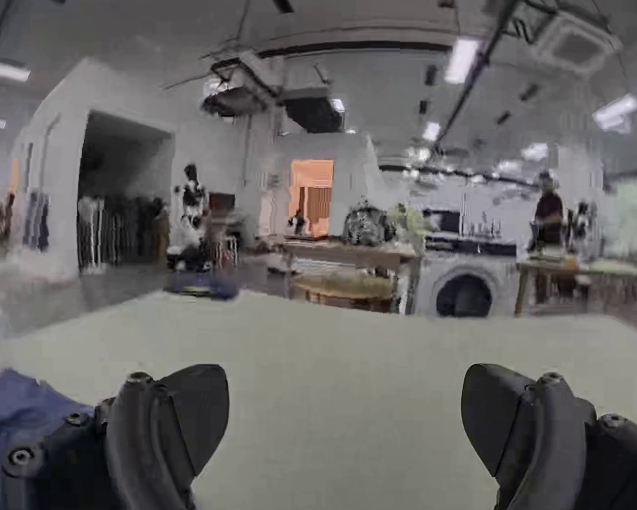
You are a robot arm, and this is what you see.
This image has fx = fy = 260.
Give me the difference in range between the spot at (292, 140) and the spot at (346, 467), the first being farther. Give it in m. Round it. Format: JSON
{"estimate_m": 6.2}

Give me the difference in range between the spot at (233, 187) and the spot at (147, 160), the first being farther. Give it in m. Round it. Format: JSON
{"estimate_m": 1.7}

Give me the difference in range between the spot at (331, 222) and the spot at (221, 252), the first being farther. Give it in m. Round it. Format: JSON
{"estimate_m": 2.2}

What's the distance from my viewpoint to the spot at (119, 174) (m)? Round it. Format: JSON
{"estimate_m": 4.5}

